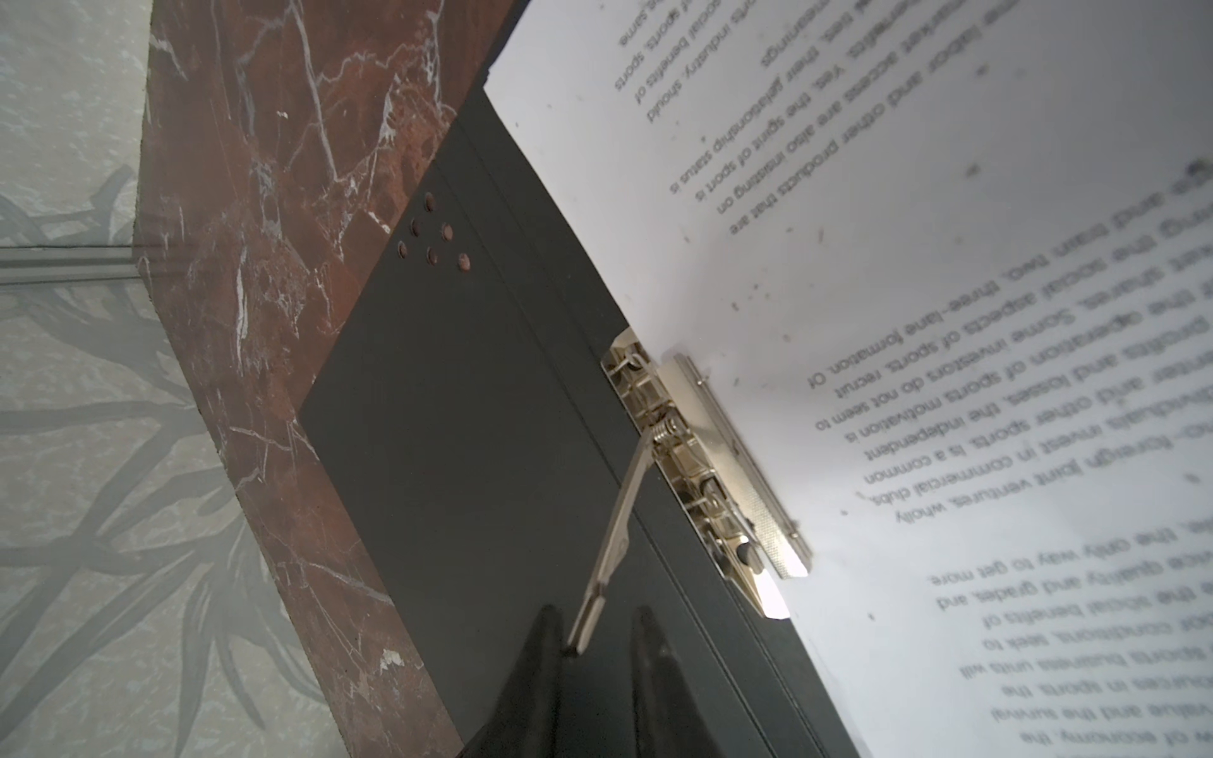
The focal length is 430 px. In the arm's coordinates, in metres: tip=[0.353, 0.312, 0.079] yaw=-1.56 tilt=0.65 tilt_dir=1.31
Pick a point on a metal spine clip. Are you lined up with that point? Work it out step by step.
Metal spine clip: pixel (709, 460)
Going straight down, the gripper lands at: (692, 501)
Error right in the image ≈ 0.004 m
Error up in the image ≈ 0.016 m
Image right, in the arm's axes = (cos(yaw), sin(yaw)) = (cos(-1.56), sin(-1.56)) = (0.011, -1.000)
Image up, in the arm's axes = (-sin(yaw), cos(yaw)) = (1.000, 0.011)
Move = error right · image right + error up · image up = 0.004 · (0.011, -1.000) + 0.016 · (1.000, 0.011) = (0.016, -0.004) m
Goal = tip + move = (0.353, 0.312) + (0.016, -0.004) = (0.369, 0.308) m
Distance to move = √(0.016² + (-0.004)²) = 0.016 m
Lined up (within 0.02 m)? 0.016 < 0.02, so yes
